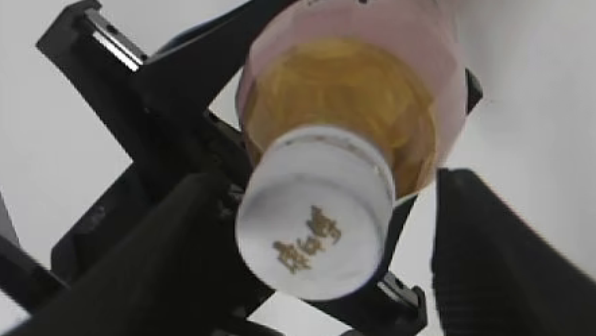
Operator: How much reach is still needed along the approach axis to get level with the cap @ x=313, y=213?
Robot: 0.9 cm
